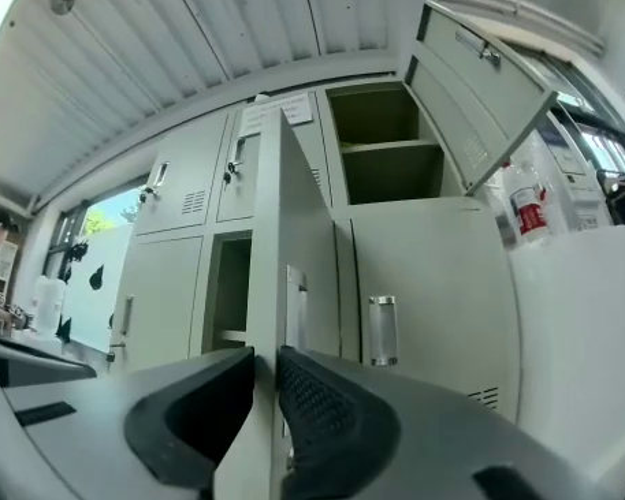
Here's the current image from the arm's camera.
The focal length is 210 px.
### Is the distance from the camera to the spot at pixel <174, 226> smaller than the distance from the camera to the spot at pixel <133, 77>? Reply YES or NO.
YES

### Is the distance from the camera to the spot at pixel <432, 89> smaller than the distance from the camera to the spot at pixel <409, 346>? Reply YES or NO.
NO

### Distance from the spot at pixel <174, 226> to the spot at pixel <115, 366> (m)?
roughly 0.414 m

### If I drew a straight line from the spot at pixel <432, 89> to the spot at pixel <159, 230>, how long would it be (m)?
roughly 0.796 m

